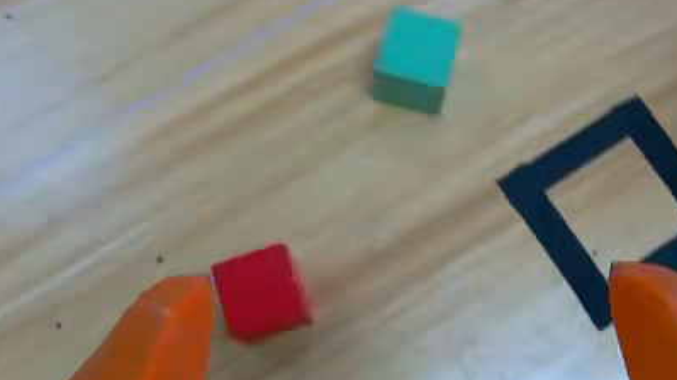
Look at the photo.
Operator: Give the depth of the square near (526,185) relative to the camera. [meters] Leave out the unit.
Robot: 0.39
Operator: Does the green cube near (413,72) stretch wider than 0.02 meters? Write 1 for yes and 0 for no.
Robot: 1
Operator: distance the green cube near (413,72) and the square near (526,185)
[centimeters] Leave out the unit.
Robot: 9
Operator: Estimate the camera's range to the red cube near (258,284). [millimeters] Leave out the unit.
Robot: 337
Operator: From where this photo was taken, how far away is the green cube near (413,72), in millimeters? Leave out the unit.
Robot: 359
